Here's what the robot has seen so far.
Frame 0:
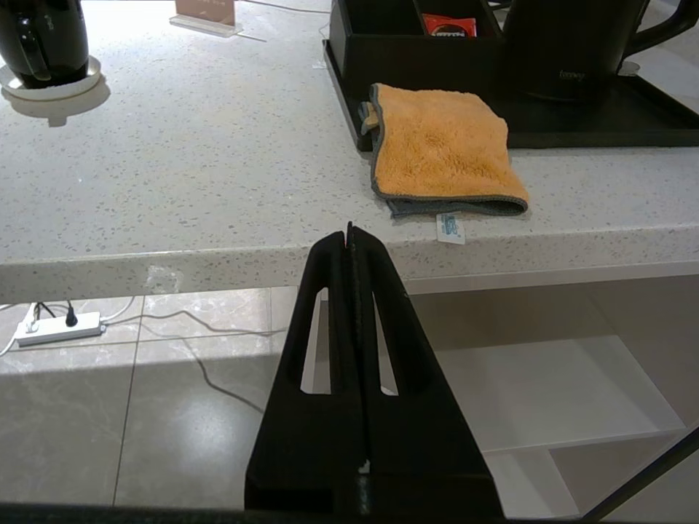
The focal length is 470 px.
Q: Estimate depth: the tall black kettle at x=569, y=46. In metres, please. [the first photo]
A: Around 0.489 m.
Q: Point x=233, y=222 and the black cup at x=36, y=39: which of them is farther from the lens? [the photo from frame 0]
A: The black cup at x=36, y=39.
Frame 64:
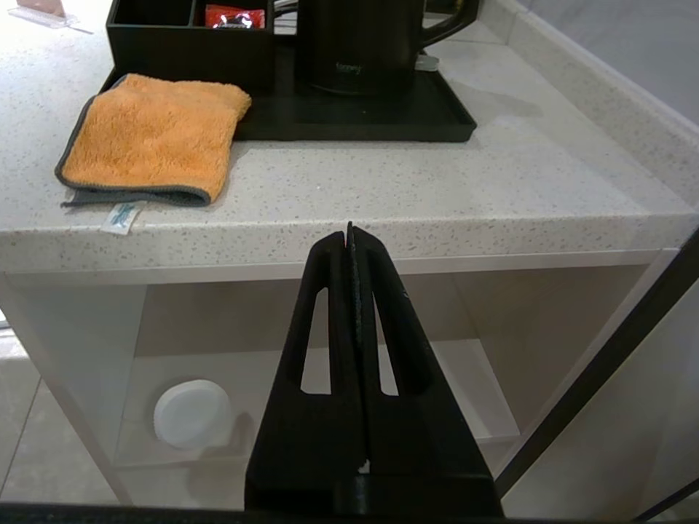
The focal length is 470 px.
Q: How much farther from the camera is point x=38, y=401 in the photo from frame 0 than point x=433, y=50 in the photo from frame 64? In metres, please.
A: 0.474 m.
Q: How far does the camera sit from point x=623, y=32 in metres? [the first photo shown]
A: Around 0.491 m.
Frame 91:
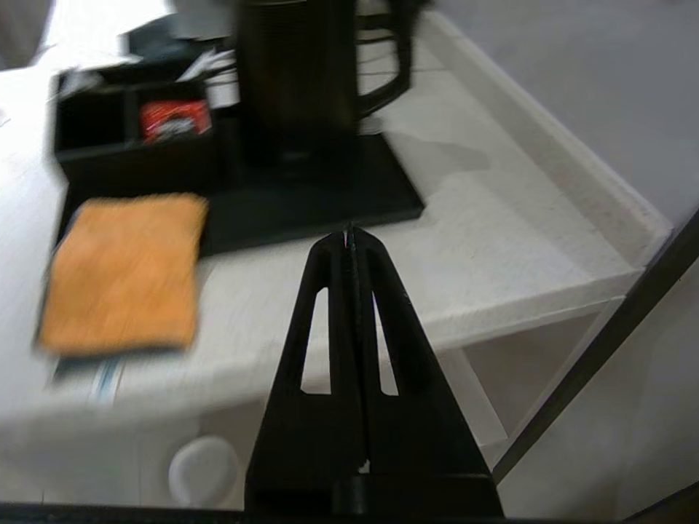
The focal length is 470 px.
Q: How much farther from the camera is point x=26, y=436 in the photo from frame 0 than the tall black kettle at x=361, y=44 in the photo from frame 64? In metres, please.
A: 0.534 m.
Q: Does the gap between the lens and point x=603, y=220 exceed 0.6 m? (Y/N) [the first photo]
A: N.
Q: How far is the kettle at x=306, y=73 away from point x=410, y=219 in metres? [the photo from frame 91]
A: Around 0.162 m.
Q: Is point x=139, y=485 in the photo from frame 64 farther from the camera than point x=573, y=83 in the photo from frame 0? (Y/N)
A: Y.
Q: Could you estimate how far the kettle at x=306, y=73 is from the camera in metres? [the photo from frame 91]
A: Around 0.420 m.
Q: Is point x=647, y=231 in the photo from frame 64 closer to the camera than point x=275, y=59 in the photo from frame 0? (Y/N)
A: Y.
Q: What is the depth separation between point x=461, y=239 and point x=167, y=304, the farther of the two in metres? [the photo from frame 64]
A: Around 0.352 m.
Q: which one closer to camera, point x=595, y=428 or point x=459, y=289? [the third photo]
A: Point x=459, y=289.
